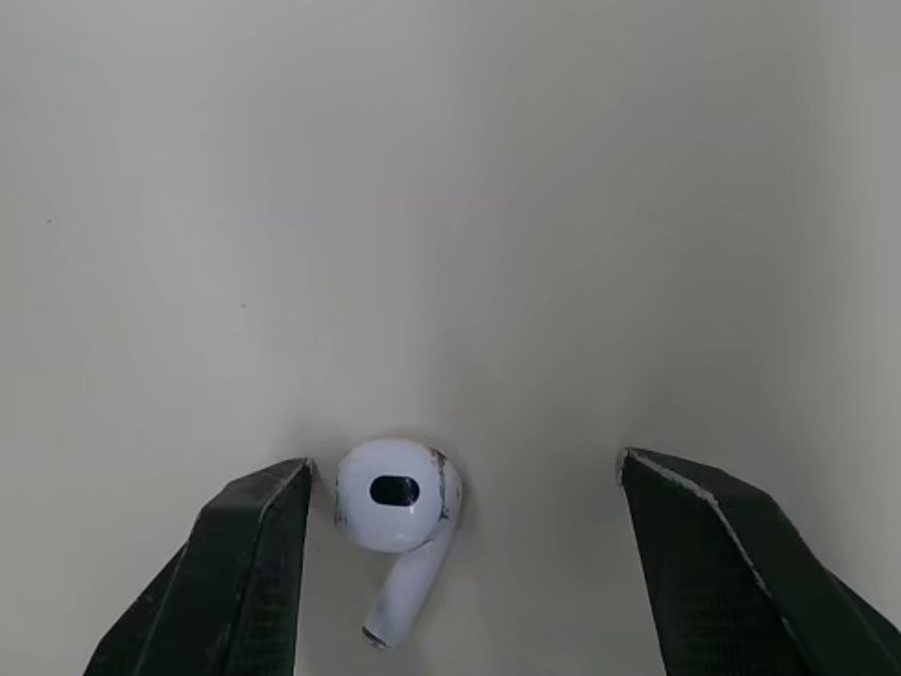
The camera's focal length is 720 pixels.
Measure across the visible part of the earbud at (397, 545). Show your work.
Physical size ≈ 3.0 cm
Edges: (397, 440), (397, 645)
Size in the image = 645 - 440 = 205 px
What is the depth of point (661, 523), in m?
0.086
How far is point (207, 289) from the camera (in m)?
0.101
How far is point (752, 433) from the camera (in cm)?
10.0
